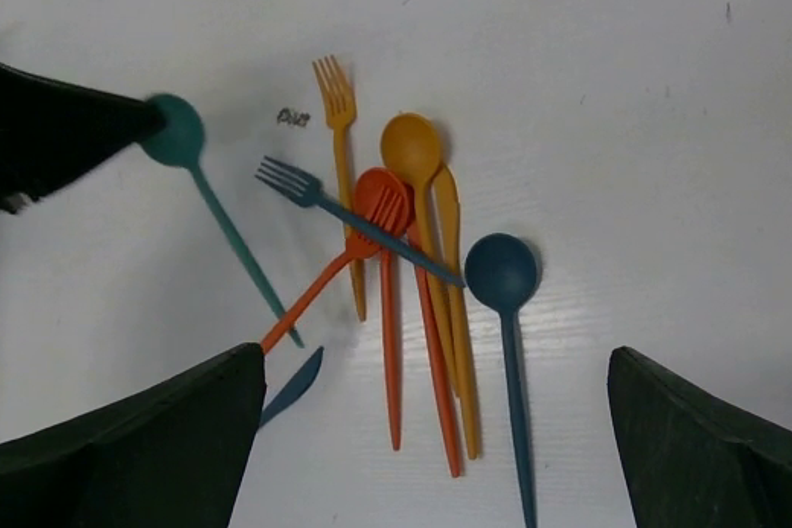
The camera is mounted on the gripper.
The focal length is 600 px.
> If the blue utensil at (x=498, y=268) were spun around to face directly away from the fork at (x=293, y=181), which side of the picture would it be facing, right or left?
right
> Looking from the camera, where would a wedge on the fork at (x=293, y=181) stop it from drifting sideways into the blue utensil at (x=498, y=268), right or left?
right
